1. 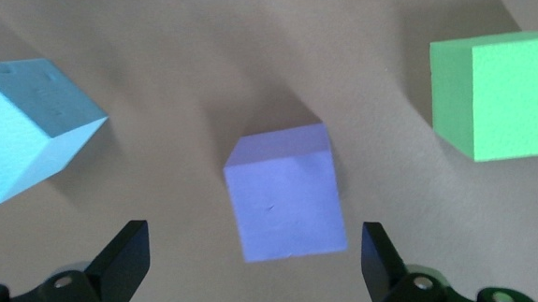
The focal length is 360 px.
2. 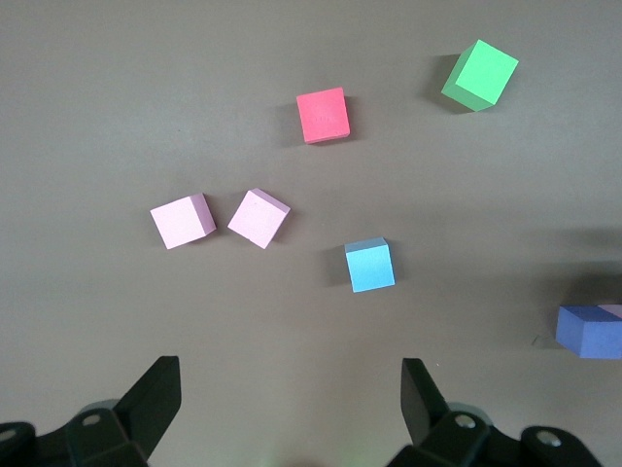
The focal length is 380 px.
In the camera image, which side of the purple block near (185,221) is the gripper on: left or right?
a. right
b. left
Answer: a. right
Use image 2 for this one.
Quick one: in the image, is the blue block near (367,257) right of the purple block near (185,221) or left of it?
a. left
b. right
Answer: b. right
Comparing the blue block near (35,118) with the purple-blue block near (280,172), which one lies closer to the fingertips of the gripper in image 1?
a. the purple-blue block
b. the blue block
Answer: a. the purple-blue block
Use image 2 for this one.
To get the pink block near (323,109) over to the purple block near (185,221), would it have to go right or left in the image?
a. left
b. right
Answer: a. left
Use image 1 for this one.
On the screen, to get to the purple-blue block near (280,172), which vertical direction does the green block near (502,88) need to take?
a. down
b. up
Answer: a. down
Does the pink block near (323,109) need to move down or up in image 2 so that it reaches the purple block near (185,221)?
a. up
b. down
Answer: b. down
